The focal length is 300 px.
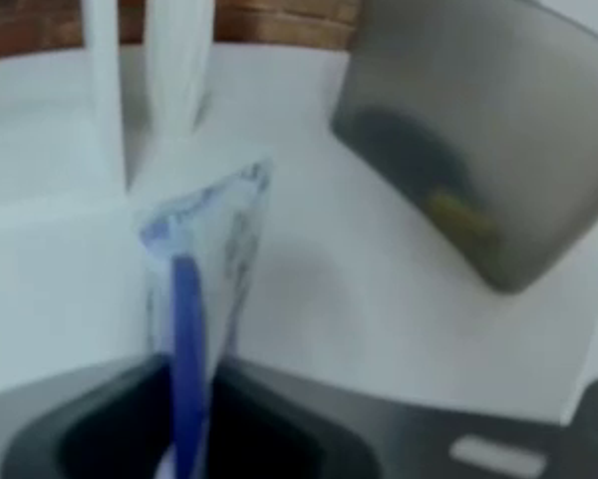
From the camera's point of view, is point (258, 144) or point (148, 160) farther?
point (258, 144)

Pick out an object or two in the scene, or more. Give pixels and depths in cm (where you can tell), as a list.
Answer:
- white vase (178, 58): 25.0 cm
- clear plastic packet (198, 278)

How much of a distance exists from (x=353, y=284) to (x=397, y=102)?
0.218m

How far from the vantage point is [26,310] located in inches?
5.45

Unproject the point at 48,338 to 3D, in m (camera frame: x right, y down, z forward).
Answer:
(-0.145, 0.067, 0.136)

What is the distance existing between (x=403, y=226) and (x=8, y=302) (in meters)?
0.363

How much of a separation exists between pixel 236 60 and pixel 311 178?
0.254m

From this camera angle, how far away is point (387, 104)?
1.155 feet

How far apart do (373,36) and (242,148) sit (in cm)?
20.8

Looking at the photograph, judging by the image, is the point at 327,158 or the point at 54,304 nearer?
the point at 54,304

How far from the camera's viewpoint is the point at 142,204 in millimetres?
234

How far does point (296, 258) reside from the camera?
255 mm

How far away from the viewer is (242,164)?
0.321 m

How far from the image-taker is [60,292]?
0.157m

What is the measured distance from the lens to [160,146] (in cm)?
29.8

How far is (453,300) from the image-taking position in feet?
0.945

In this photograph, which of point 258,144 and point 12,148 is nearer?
point 12,148

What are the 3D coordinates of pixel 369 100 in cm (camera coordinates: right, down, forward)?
(9.6, -16.8, 37.0)
